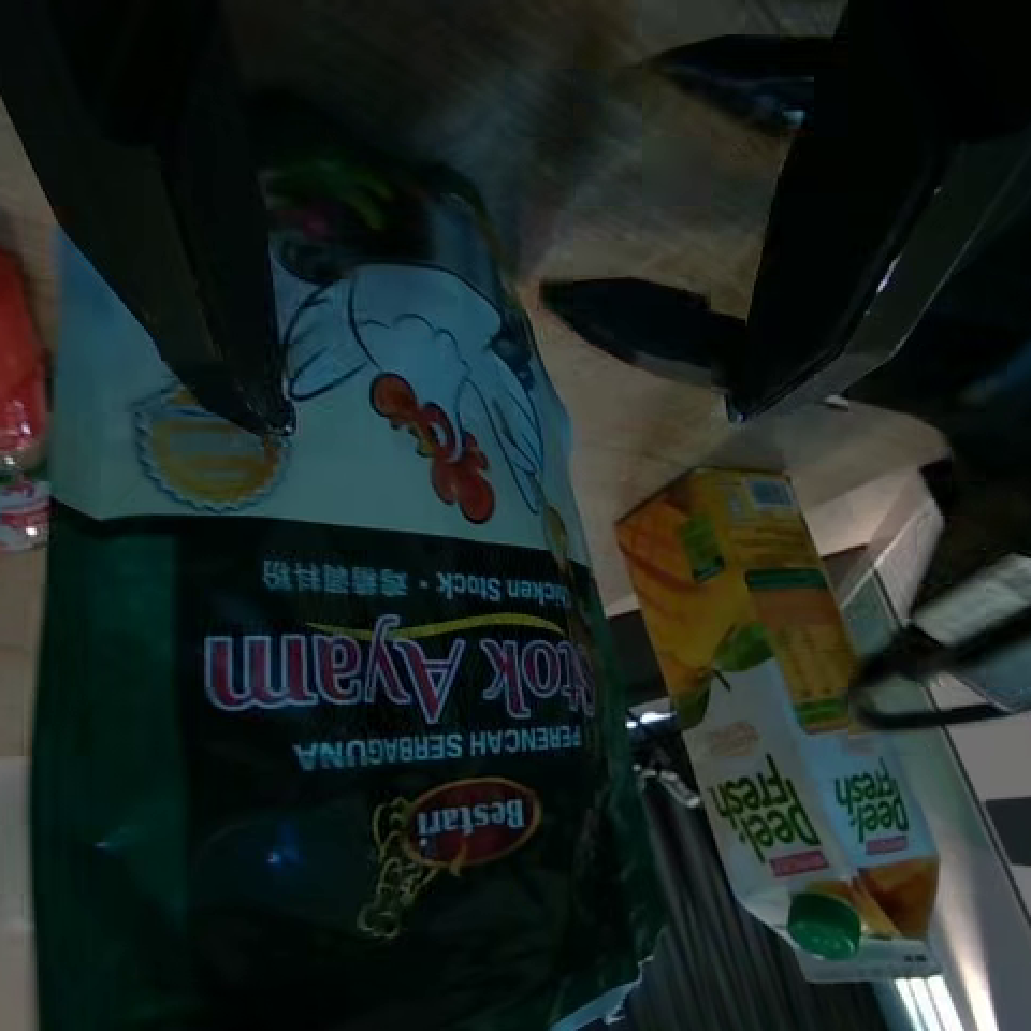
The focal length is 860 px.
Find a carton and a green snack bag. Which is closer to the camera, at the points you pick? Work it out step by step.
Carton: at (815, 817), depth ≈ 34.4 cm
Green snack bag: at (338, 804), depth ≈ 13.1 cm
Comparison: 13.1 < 34.4
Closer to the camera: green snack bag
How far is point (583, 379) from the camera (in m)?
0.305
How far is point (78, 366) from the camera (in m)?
0.145
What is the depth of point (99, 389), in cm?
14.1
